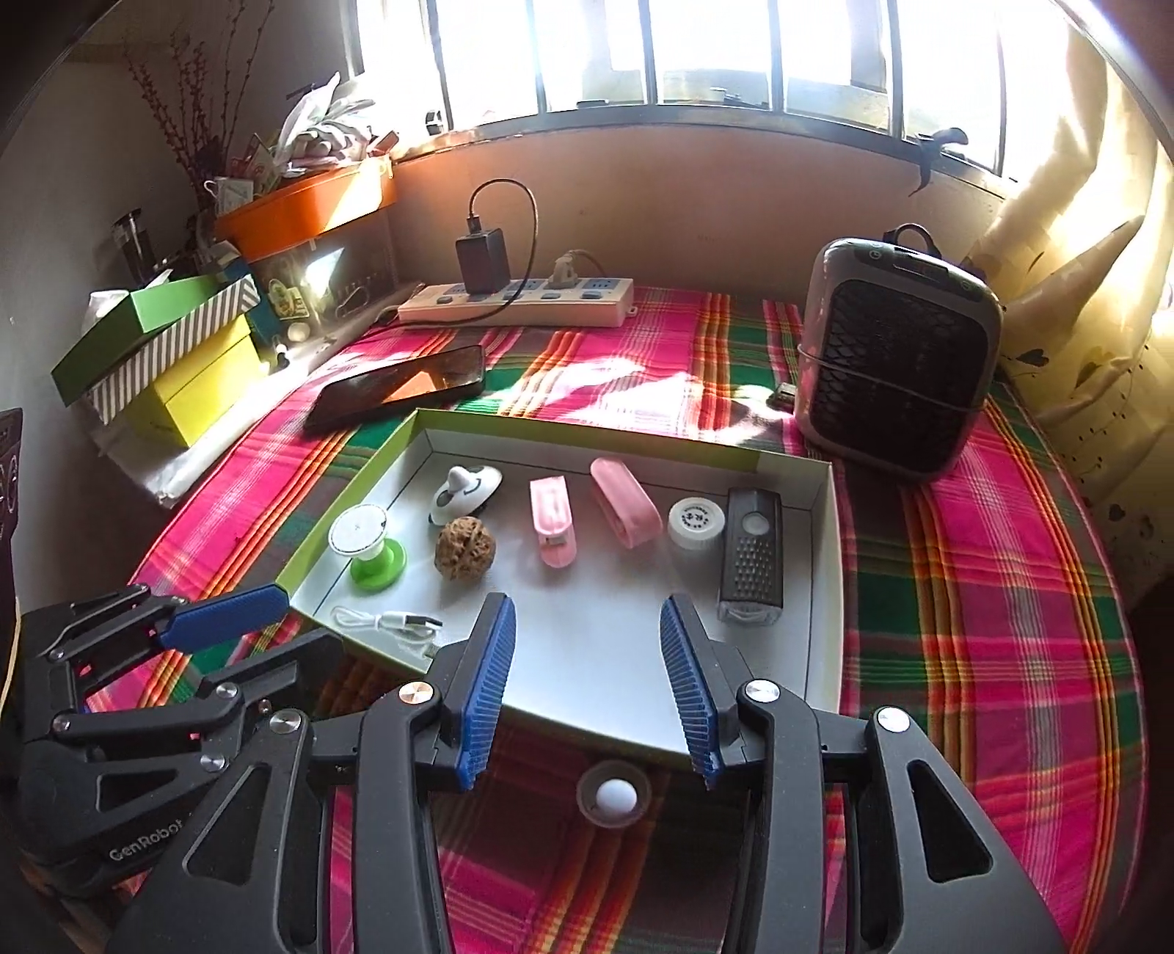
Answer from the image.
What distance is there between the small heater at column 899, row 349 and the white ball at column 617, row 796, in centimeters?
23.9 centimeters

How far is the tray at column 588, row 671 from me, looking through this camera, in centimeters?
17.8 centimeters

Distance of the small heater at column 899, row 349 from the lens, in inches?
7.3 inches

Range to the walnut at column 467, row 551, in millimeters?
201 millimeters

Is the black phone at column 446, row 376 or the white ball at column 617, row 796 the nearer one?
the white ball

